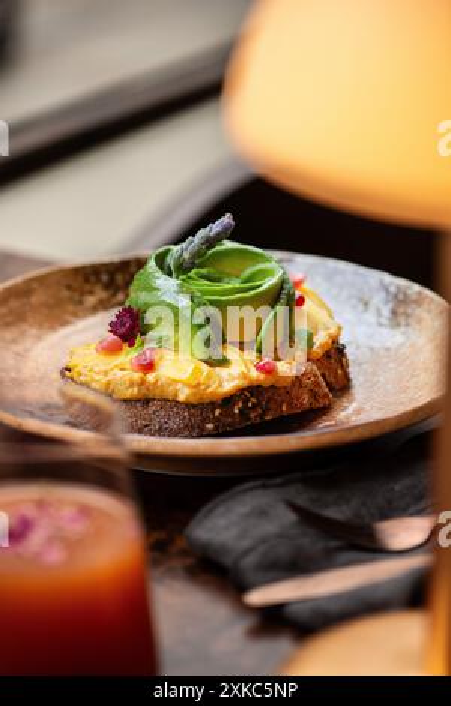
### Looking at this photo, what's the depth of the folded cloth in millimeters? Tell me briefly.
The depth of the folded cloth is 764 mm.

### How far from the camera would you say the toast slice is in millimeters? Use a full sentence.
Relative to the camera, the toast slice sits at a depth of 879 mm.

### Can you tell how far the avocado rose is from the camera in millimeters? Use a full sentence.
From the viewpoint of this photo, the avocado rose is 911 mm away.

### distance camera the scrambled egg
Give it in millimeters. Use a full sentence.
The distance between the lens and the scrambled egg is 866 mm.

### Please tell me the depth of the spot at x=323, y=26 as seen from the camera. Give it in millimeters. Use a full sentence.
The estimated depth of the spot at x=323, y=26 from the camera is 567 mm.

### I'd like to know which is nearer the camera: the spot at x=83, y=362 or the spot at x=107, y=482. Use a full sentence.
Between the spot at x=83, y=362 and the spot at x=107, y=482, the lens is nearest to the spot at x=107, y=482.

